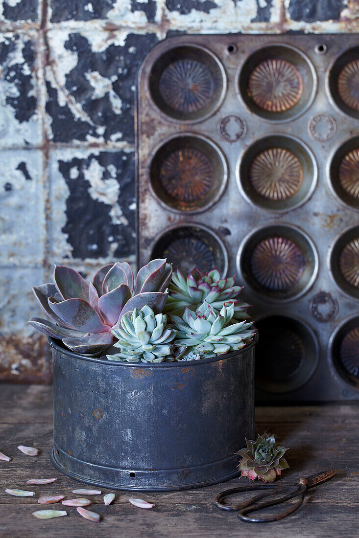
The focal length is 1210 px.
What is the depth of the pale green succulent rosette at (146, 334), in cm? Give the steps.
Edge pixels: (111, 331), (177, 331)
Physical size across the view ~ 5.1 cm
Size in the image = 177 - 111 = 66 px
Distance from the camera = focal length * physical size / size in the image = 1210 * 5.1 / 66 = 93.5 cm
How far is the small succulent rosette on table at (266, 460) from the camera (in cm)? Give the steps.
Edge pixels: (238, 467), (289, 467)
Physical size across the view ~ 4.1 cm
Size in the image = 289 - 238 = 51 px
Distance from the camera = focal length * physical size / size in the image = 1210 * 4.1 / 51 = 97.3 cm
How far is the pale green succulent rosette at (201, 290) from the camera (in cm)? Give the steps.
Edge pixels: (166, 302), (250, 305)
Physical size across the view ~ 6.9 cm
Size in the image = sqrt((250 - 166)**2 + (305 - 302)**2) = 84 px
Distance from the camera = focal length * physical size / size in the image = 1210 * 6.9 / 84 = 99.4 cm
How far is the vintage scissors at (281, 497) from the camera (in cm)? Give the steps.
Edge pixels: (215, 496), (336, 474)
Physical size across the view ~ 9.6 cm
Size in the image = sqrt((336 - 215)**2 + (496 - 474)**2) = 123 px
Distance from the camera = focal length * physical size / size in the image = 1210 * 9.6 / 123 = 94.4 cm
